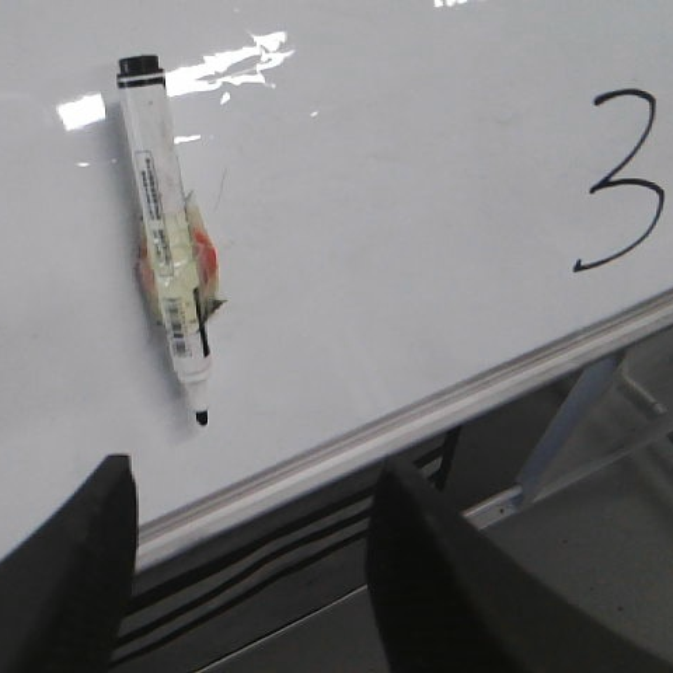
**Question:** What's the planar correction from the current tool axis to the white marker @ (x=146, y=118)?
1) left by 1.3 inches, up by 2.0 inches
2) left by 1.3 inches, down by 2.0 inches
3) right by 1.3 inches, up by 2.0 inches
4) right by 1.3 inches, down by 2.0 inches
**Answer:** 1

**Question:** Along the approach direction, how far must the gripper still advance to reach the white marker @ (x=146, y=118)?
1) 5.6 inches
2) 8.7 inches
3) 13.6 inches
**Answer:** 1

